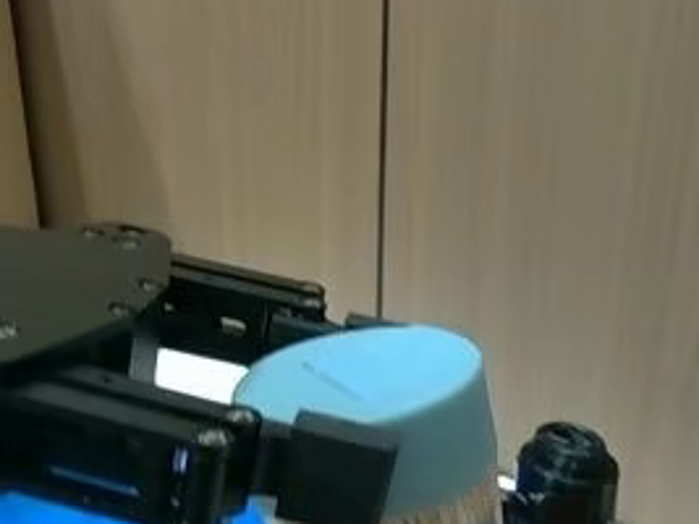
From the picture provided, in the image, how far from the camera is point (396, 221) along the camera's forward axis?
677mm

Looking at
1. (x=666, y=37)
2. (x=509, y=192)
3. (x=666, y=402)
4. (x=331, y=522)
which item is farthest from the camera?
(x=509, y=192)

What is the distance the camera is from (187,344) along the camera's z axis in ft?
0.769

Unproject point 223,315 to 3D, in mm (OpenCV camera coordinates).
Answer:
(-28, 12, 233)

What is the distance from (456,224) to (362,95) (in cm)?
10.5

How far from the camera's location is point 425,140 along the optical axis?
2.123 ft

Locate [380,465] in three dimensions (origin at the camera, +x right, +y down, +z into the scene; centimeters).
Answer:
(0.5, 3.3, 16.8)

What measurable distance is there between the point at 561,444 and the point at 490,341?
0.856 ft

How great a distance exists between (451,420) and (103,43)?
72.1 centimetres

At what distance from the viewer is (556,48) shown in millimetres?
572

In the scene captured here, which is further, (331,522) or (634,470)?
(634,470)

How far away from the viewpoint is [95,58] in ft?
2.817

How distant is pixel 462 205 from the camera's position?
638mm

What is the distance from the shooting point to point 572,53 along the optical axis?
565 mm

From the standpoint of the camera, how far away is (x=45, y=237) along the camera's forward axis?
0.225m

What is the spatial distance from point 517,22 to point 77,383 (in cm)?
46.3

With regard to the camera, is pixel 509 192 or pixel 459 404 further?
pixel 509 192

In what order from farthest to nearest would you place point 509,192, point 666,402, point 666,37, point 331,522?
1. point 509,192
2. point 666,402
3. point 666,37
4. point 331,522

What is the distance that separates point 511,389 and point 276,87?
0.262 m

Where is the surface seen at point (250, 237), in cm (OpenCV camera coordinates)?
(-7.2, -1.6, 78.7)

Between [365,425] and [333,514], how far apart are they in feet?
0.052

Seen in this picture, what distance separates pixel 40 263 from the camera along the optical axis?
208mm
